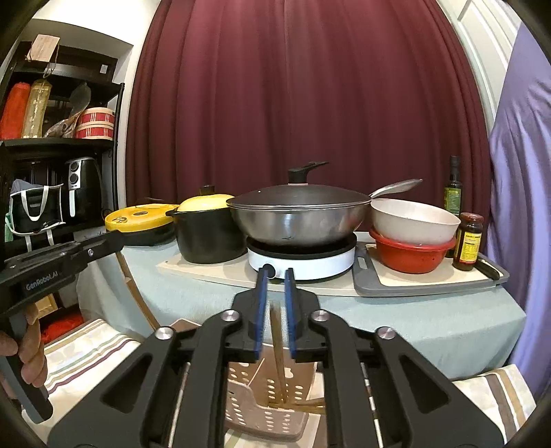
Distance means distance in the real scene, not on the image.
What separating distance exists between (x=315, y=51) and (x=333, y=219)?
752 mm

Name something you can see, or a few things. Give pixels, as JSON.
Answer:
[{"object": "wooden stick", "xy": [277, 345]}, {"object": "shelf", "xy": [62, 145]}]

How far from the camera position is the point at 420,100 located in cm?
59.5

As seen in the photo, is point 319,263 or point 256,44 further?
point 256,44

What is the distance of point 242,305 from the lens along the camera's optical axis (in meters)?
0.092

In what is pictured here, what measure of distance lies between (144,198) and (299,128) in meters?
0.869

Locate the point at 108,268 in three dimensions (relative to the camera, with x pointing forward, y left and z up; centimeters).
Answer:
(52.4, 54.6, -15.2)

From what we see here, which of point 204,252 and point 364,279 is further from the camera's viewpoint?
point 204,252

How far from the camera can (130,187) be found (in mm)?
974

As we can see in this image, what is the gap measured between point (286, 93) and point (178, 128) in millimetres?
570

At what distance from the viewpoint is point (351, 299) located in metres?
0.364

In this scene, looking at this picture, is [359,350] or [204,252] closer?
[359,350]

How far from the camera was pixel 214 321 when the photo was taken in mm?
76

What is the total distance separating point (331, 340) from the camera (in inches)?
2.57

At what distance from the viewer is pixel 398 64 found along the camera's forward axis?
22.63 inches

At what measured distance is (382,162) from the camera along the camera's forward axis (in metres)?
0.708

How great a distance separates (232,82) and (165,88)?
44.0 centimetres

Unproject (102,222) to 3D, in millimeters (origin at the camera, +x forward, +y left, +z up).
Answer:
(805, 873, -2)
